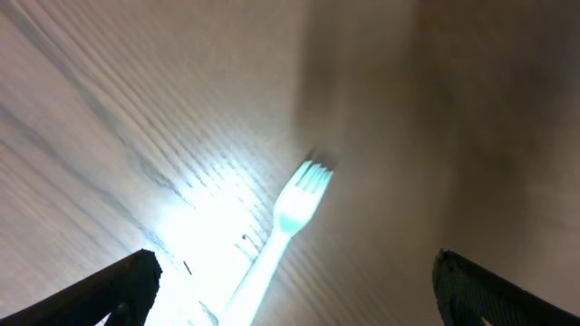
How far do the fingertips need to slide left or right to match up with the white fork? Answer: 0.8 centimeters to the right
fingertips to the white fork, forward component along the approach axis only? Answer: 10.8 centimeters
